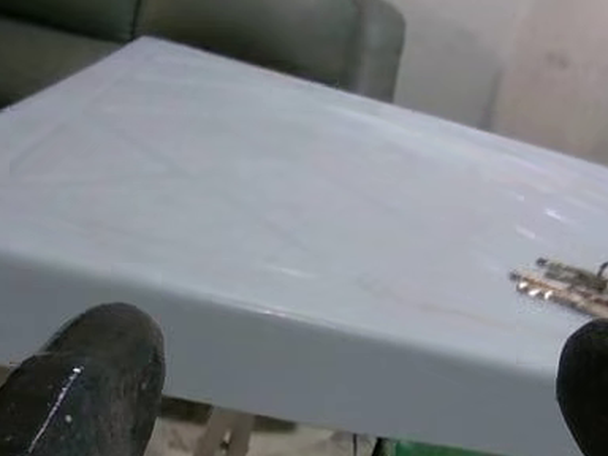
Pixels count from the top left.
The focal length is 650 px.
Which one is closer up, the point at (434, 326) or the point at (130, 358)? Tell me briefly.
Answer:
The point at (130, 358), I think.
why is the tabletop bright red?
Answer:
it isn't red, the tabletop is a pale grayish white.
Check whether the distance from the camera to the spot located at (599, 287) exceeds 0.2 meters. Write 1 for yes and 0 for no.
Answer:
1
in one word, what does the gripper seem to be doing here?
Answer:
reaching
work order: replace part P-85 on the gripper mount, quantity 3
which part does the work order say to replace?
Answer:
part P-85
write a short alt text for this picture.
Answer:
a pale table seen from between two dark gripper fingers, with small metallic items near the right edge.
How far is the spot located at (599, 287) located from the point at (130, 358)? Tell me briefly.
Answer:
approx 0.345 meters
